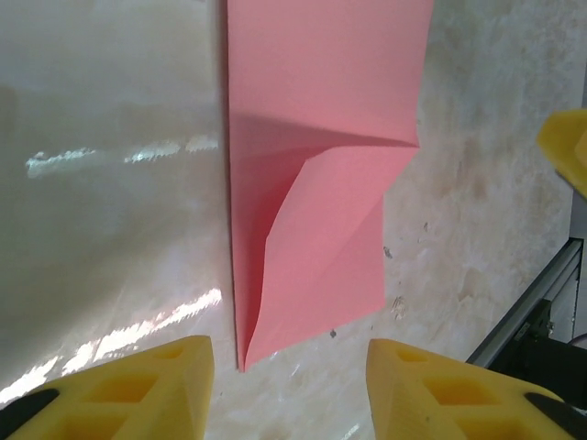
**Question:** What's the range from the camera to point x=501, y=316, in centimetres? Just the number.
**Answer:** 37

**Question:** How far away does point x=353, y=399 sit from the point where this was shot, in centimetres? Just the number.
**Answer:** 21

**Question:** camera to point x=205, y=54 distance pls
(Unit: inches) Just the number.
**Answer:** 5

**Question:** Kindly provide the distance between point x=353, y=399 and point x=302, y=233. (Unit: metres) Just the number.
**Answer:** 0.11

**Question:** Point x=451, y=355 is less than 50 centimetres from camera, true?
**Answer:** Yes

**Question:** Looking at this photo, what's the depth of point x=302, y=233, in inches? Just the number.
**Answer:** 6

